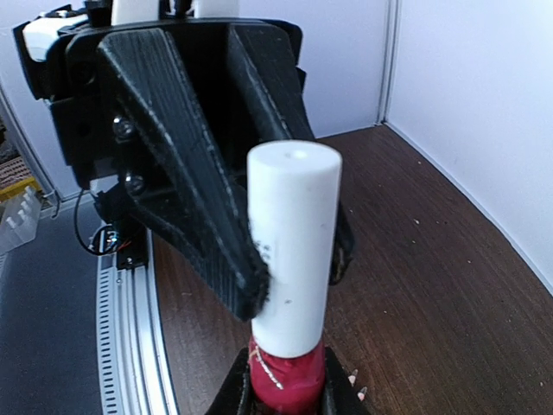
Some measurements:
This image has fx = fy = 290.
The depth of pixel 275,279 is 52 mm.
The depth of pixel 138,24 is 76 mm.
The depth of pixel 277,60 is 77 mm.
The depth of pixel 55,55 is 67 mm.
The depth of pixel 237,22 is 82 mm.
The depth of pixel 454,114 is 601 mm.
